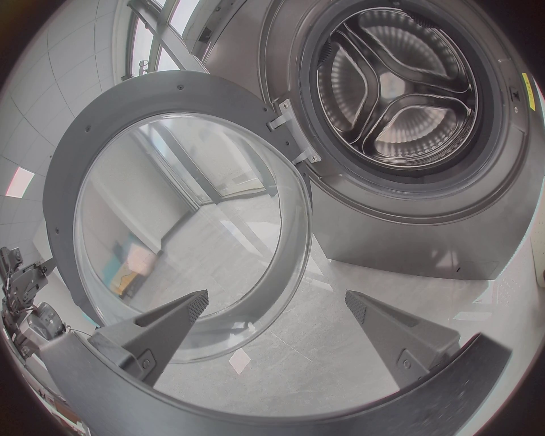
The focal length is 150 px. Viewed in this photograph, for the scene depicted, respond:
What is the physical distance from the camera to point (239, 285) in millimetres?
714

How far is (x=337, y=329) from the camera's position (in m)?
0.339

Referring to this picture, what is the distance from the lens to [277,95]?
0.666 ft

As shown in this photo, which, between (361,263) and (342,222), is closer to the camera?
(342,222)

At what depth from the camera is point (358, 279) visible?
0.419 metres

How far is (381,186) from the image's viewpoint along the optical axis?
8.48 inches

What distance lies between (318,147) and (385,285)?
0.433 m

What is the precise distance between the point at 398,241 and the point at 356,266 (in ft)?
0.716

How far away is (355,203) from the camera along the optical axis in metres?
0.280

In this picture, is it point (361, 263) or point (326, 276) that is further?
point (326, 276)

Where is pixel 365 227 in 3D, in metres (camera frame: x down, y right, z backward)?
(0.021, 0.209, -0.301)

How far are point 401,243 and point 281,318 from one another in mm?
442

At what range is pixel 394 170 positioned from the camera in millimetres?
225

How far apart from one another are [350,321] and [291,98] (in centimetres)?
53.8

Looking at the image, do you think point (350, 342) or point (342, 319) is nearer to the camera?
point (350, 342)

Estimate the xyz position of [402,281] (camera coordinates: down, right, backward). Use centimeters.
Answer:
(18.8, 38.0, -32.6)

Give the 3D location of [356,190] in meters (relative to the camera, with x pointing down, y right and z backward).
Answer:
(-0.052, 0.160, -0.257)

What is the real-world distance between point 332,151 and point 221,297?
2.692 ft

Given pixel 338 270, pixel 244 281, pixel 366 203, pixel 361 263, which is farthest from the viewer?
pixel 244 281

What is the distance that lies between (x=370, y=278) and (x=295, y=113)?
0.491m

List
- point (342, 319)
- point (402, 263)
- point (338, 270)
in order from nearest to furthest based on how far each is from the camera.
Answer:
point (402, 263) → point (342, 319) → point (338, 270)

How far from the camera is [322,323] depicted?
37.7 centimetres

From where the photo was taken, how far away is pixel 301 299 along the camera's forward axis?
1.576 ft
